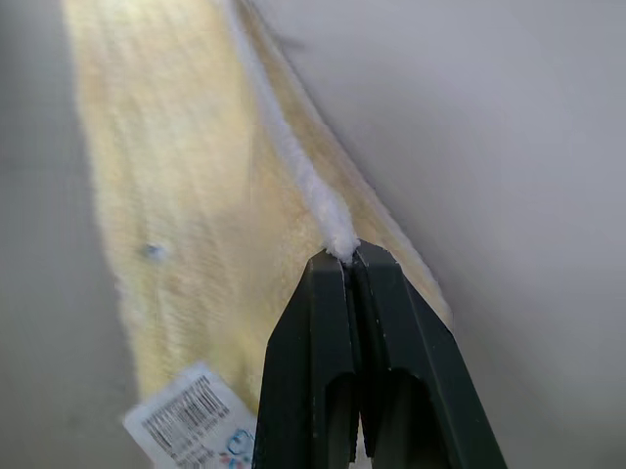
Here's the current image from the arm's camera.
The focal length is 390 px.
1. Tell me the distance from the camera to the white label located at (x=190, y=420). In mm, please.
127
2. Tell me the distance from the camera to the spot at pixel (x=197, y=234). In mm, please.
145
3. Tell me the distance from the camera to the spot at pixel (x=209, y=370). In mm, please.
129
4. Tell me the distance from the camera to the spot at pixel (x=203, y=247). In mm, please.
141
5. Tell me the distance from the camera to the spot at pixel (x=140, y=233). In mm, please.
151
